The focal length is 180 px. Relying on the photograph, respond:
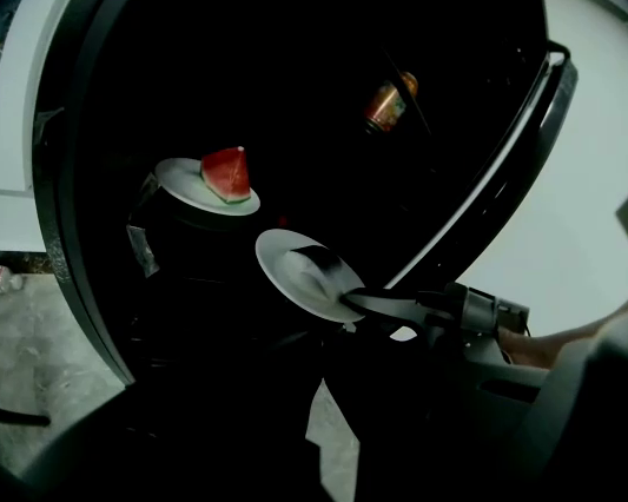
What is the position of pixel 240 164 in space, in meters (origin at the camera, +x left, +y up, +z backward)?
(0.091, 0.107, -0.199)

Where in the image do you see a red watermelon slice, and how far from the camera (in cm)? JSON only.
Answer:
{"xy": [225, 174], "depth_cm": 19.7}

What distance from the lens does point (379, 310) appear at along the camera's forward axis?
14.9 cm

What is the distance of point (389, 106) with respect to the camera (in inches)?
8.08

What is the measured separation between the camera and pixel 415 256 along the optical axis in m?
0.24

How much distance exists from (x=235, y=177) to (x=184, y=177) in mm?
69

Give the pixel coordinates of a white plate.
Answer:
(305, 277)

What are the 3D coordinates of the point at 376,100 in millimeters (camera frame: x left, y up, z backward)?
(-92, 225, -208)

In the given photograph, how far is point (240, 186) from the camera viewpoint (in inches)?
8.29

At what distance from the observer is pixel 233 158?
7.68 inches

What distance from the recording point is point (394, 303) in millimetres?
144

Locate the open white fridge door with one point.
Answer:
(550, 195)

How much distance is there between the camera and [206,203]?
7.09 inches

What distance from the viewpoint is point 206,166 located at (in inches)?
7.94

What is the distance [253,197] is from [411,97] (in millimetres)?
226
